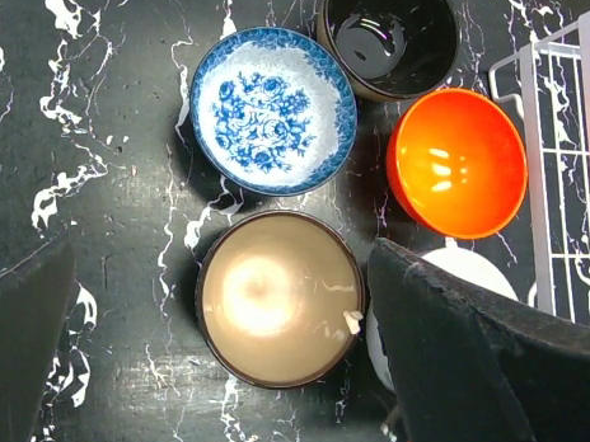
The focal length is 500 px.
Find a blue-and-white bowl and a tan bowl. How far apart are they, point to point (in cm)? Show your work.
Blue-and-white bowl: at (272, 97), depth ≈ 38.3 cm
Tan bowl: at (280, 283), depth ≈ 36.5 cm
Offset in the image plane ≈ 14.0 cm
Depth offset = 38.3 - 36.5 = 1.8 cm
Distance = sqrt(offset in the image plane^2 + depth offset^2) = sqrt(14.0^2 + 1.8^2) = 14.1 cm
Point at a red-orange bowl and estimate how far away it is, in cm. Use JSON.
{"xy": [455, 154], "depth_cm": 39.9}
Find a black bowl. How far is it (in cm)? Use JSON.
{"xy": [388, 20], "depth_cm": 40.0}
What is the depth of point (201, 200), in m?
0.372
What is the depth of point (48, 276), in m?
0.128
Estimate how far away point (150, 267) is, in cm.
35.6
